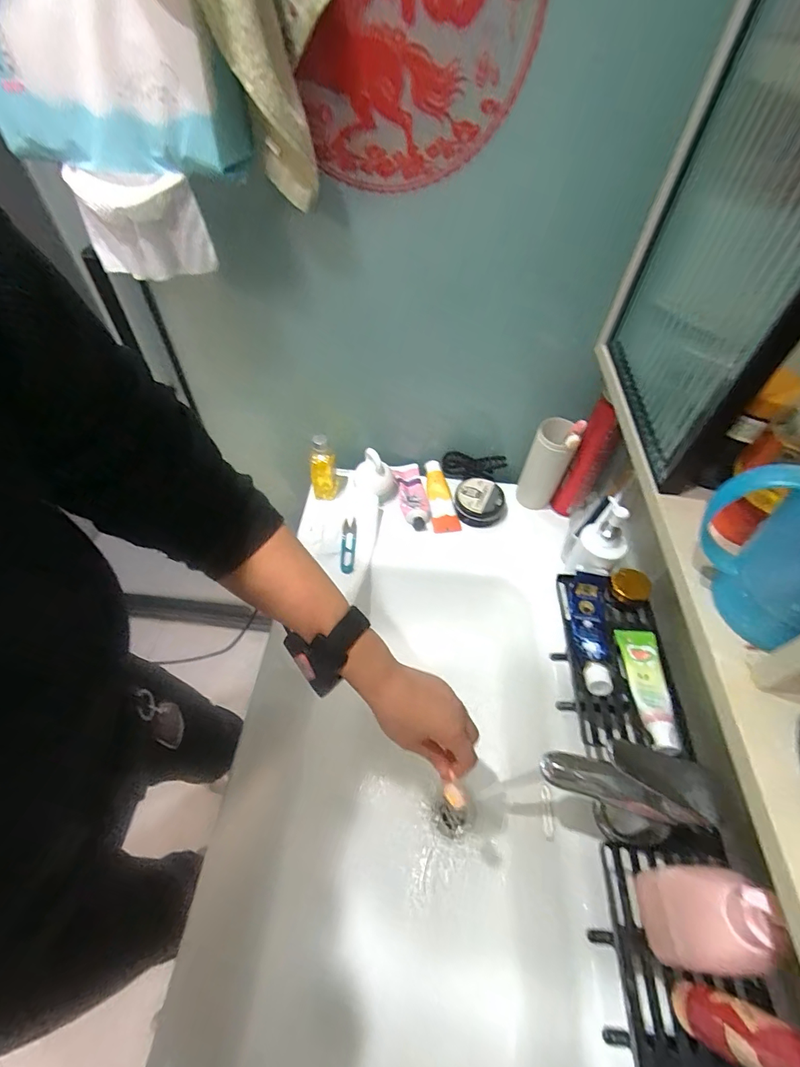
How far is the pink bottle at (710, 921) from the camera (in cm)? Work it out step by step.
Opposite edges: (640, 921), (784, 921)
Real size ≈ 10.3 cm
Size in the image = 784 - 640 = 144 px
Focal length ≈ 440 px
Distance = focal length * real size / size in the image = 440 * 10.3 / 144 = 31.5 cm
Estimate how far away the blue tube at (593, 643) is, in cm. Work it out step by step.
Opposite edges: (584, 575), (595, 697)
Real size ≈ 14.6 cm
Size in the image = sqrt((595 - 584)^2 + (697 - 575)^2) = 122 px
Distance = focal length * real size / size in the image = 440 * 14.6 / 122 = 52.7 cm
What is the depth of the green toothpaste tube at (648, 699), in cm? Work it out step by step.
Opposite edges: (633, 630), (664, 752)
Real size ≈ 13.8 cm
Size in the image = sqrt((664 - 633)^2 + (752 - 630)^2) = 126 px
Distance = focal length * real size / size in the image = 440 * 13.8 / 126 = 48.2 cm
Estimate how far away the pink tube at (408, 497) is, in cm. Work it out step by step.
Opposite edges: (405, 464), (421, 531)
Real size ≈ 12.0 cm
Size in the image = sqrt((421 - 405)^2 + (531 - 464)^2) = 69 px
Distance = focal length * real size / size in the image = 440 * 12.0 / 69 = 76.5 cm
